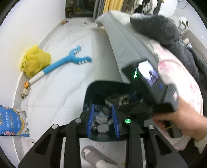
**What's the depth of the blue forked toy @ 69,58 in this frame? (in centimetres)**
65.7 cm

**What's the depth of pixel 39,116 in this frame? (in centimetres)**
41.2 cm

**What's the depth of the bed @ 129,51 in this frame? (in centimetres)**
35.5 cm

**What's the depth of pixel 145,131 in this frame? (in centimetres)**
6.2 cm

**What's the depth of the dark teal trash bin @ 90,90 in this frame? (in centimetres)**
30.6 cm

